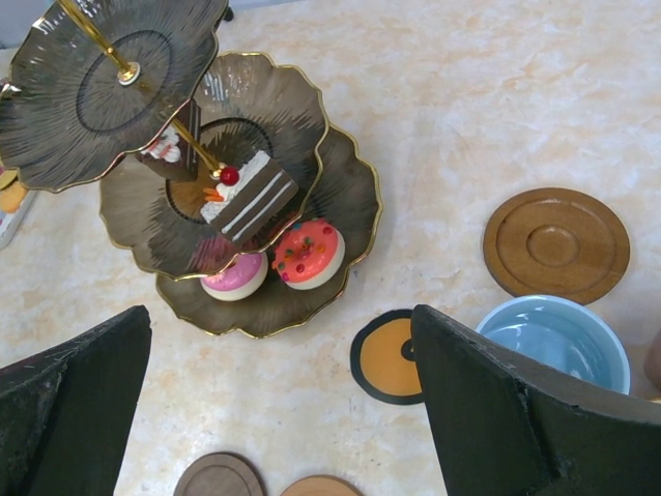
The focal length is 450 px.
Q1. To put the light blue mug near (x=558, y=337) at the image centre by sliding the object itself, should it move right or left?
A1. Left

Q2. To slide the layered slice near (x=251, y=198) horizontally in the image until it touches the light blue mug near (x=558, y=337), which way does the layered slice near (x=251, y=198) move, left or right?
A2. Right

Q3. If you read the image row by row starting at the bottom edge, which of the layered slice near (x=251, y=198) or the light blue mug near (x=558, y=337) comes up first?
A3. The light blue mug

